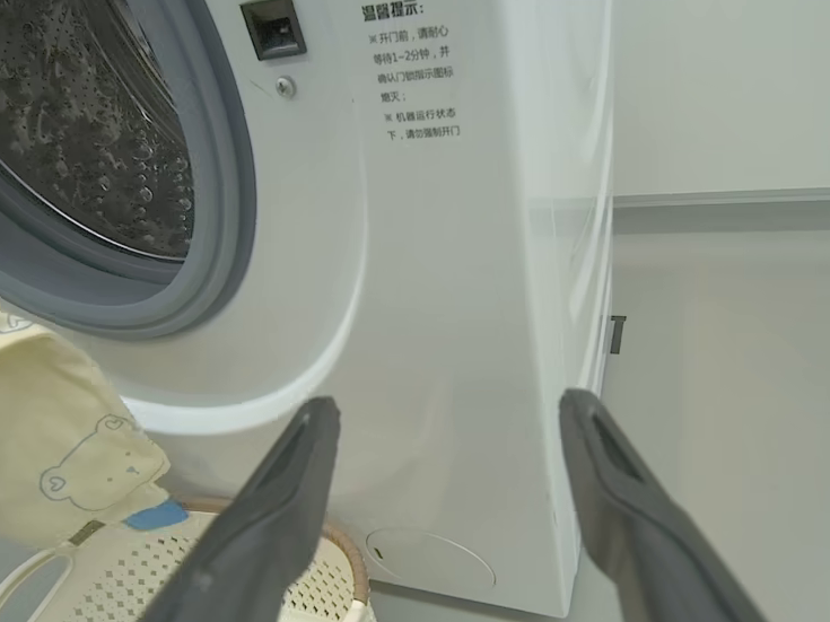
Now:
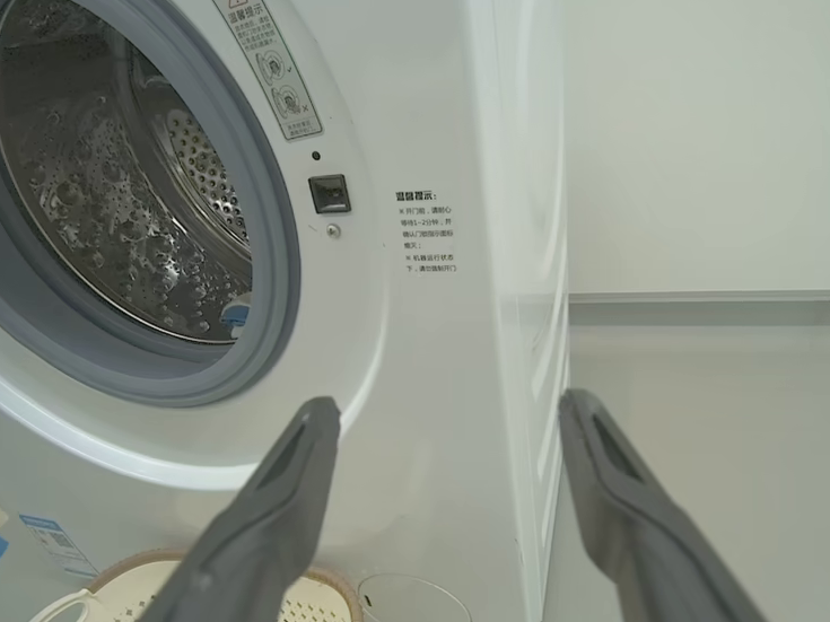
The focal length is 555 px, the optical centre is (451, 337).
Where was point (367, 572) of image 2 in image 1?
[375, 524]
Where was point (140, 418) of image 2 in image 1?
[102, 352]
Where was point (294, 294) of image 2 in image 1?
[248, 187]
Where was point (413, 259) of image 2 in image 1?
[397, 119]
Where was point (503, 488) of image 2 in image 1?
[532, 438]
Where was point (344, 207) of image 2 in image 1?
[297, 47]
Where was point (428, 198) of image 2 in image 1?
[411, 12]
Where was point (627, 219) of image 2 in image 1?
[683, 103]
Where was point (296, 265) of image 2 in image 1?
[244, 146]
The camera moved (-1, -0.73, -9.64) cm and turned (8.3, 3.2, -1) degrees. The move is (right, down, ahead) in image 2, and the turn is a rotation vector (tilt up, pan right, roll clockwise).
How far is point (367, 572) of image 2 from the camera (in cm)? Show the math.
In image 1: (375, 524)
Lens distortion: small
Corrected for the turn = (375, 524) rotated by (-8.3, -3.2, 1) degrees = (333, 619)
Shift in y = 619 - 572 = 47 px
Pixels from centre = 619 - 337 = 282 px
Depth = (focal length * move down - pixels from centre * move ahead) / shift = (555 * (-0.73) - 282 * (-9.64)) / 47 = (-405.15 - (-2718.48)) / 47 = 2313.33 / 47 = 49.2 cm
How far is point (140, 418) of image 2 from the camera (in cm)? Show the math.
In image 1: (102, 352)
Lens distortion: small
Corrected for the turn = (102, 352) rotated by (-8.3, -3.2, 1) degrees = (51, 429)
Shift in x = 51 - 140 = -89 px
Pixels from centre = 51 - 451 = -400 px
Depth = (focal length * move right - pixels from centre * move ahead) / shift = (555 * (-1) - (-400) * (-9.64)) / (-89) = (-555 - 3856) / (-89) = -4411 / (-89) = 49.6 cm
